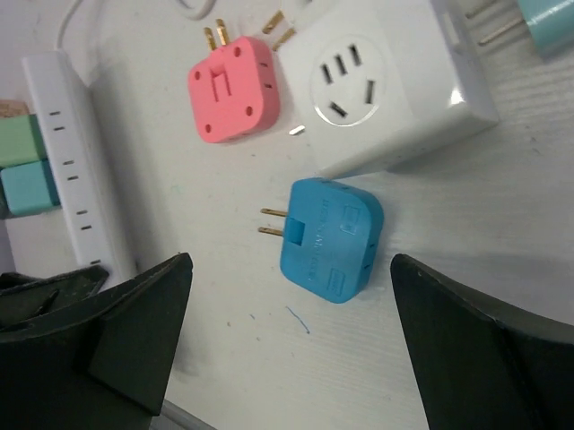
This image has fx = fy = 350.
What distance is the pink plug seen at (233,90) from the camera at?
21.7 cm

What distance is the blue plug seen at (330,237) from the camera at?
19.2 cm

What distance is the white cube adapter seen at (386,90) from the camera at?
11.6 cm

